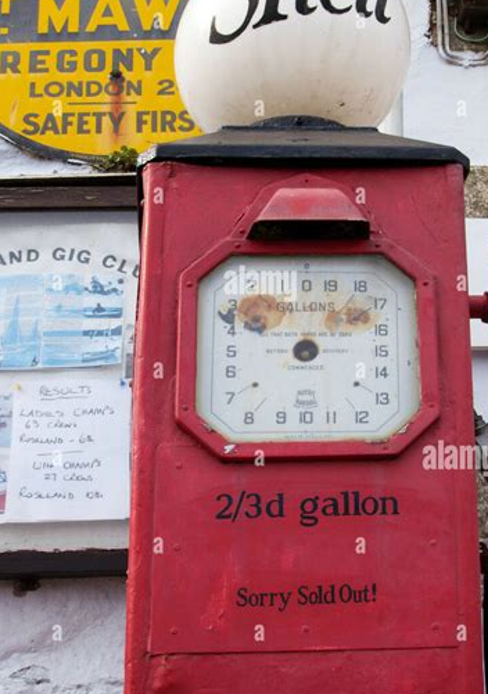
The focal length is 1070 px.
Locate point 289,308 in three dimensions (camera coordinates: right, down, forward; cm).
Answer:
(8, -7, 196)

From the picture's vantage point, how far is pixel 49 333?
339 cm

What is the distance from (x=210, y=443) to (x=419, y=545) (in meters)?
0.40

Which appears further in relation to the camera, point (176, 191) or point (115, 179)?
point (115, 179)

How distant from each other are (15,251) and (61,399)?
53 centimetres

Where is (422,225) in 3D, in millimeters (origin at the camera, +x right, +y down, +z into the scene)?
(339, -232, 2020)

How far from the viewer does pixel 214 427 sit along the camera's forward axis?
6.20 ft

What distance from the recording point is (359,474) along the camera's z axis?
6.14 feet

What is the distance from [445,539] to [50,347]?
1824 millimetres

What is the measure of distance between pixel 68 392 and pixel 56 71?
120 cm

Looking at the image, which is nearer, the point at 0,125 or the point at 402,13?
the point at 402,13

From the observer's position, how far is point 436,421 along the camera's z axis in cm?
190

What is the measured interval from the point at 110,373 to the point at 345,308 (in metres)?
1.53

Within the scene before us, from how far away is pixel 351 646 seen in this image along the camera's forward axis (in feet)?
5.91

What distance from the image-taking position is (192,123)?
369 centimetres

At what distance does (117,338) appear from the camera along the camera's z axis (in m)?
3.37

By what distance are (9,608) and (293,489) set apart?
1661 mm

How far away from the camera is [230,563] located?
1833mm

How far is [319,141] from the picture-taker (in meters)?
2.07

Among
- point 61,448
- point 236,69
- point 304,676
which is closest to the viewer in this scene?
point 304,676

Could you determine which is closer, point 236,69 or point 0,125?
point 236,69

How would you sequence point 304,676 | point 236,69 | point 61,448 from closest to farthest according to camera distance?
point 304,676
point 236,69
point 61,448

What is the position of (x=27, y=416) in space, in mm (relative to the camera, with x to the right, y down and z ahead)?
(-670, 214, 3318)
